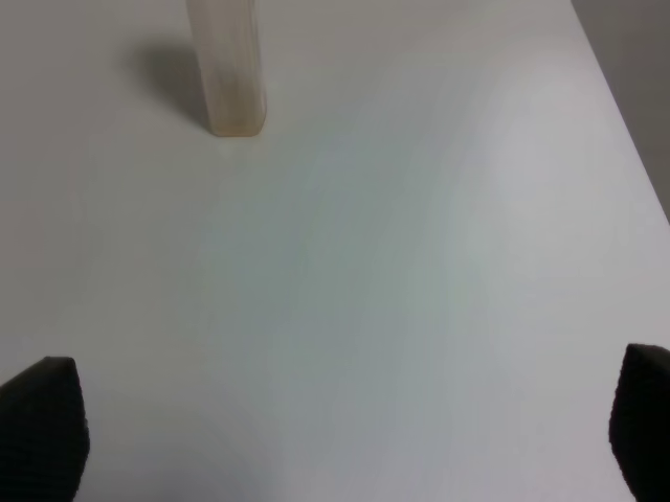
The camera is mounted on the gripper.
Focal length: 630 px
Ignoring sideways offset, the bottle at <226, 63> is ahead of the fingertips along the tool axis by 36.1 cm.
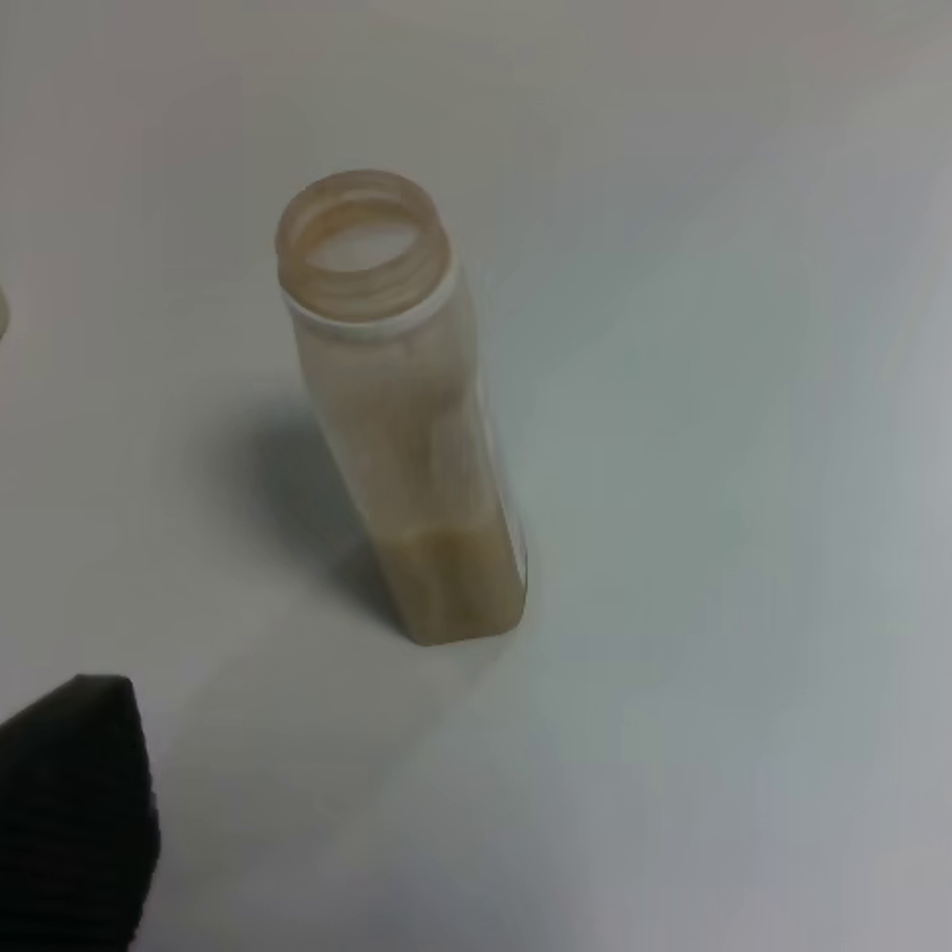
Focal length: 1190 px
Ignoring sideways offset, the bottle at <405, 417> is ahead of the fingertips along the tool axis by 17.0 cm.
